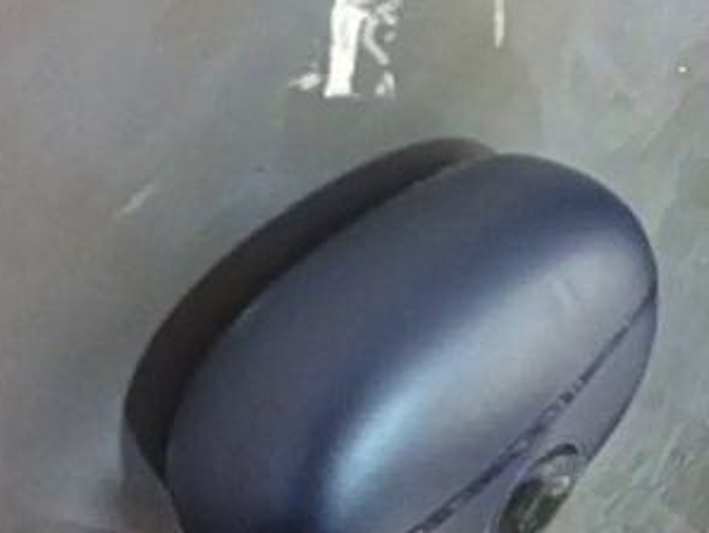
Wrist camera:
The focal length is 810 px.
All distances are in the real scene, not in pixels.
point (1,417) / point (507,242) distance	2.1 inches
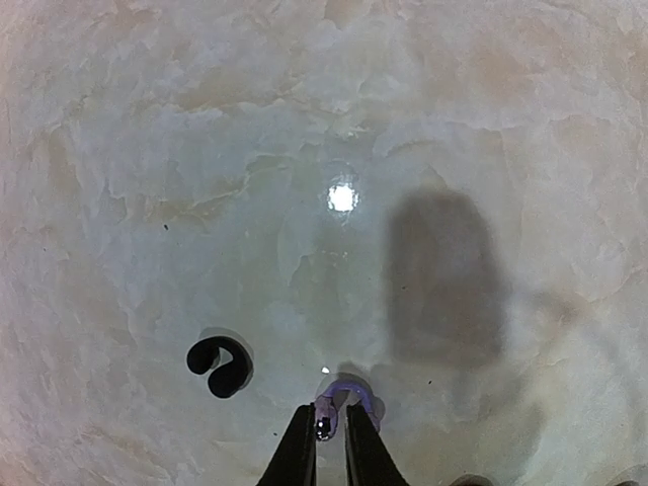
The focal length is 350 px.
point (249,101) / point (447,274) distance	4.1 inches
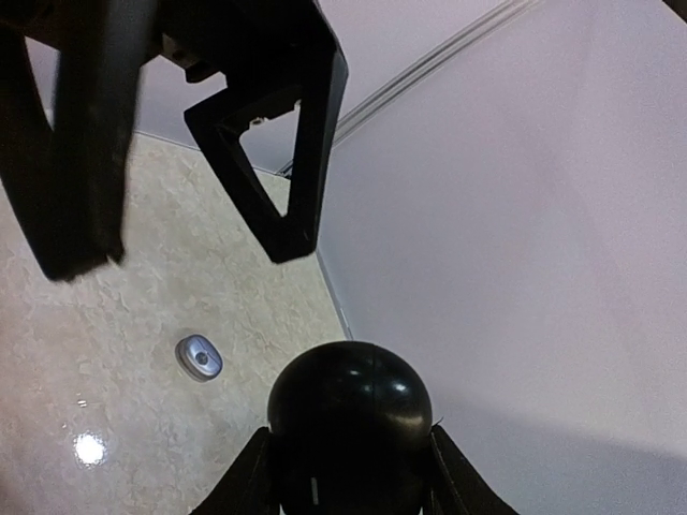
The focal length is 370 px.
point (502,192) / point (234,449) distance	23.4 inches
